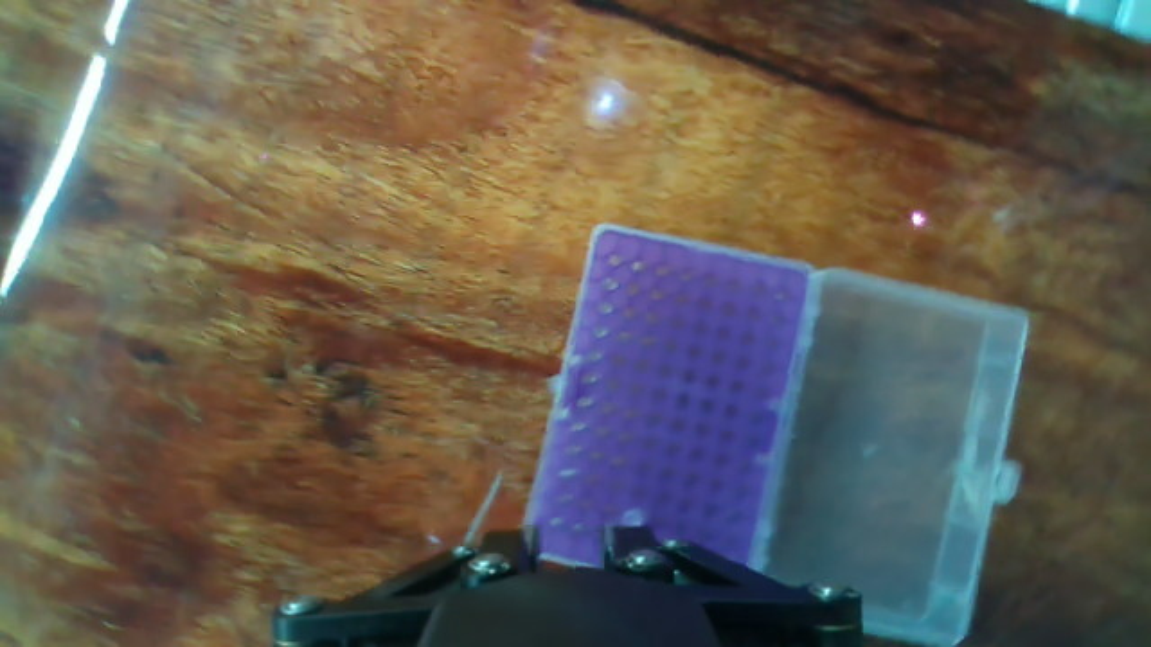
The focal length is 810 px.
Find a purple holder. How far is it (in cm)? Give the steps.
Position in the image: (660, 457)
Edges: (556, 387), (778, 431)
Size in pixels = sqrt((778 - 556)^2 + (431 - 387)^2) = 226 px
True size ≈ 8.2 cm
Depth = focal length * true size / size in pixels = 810 * 8.2 / 226 = 29.4 cm
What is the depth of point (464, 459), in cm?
34.2
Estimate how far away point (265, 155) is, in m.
0.35
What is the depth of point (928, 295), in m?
0.34
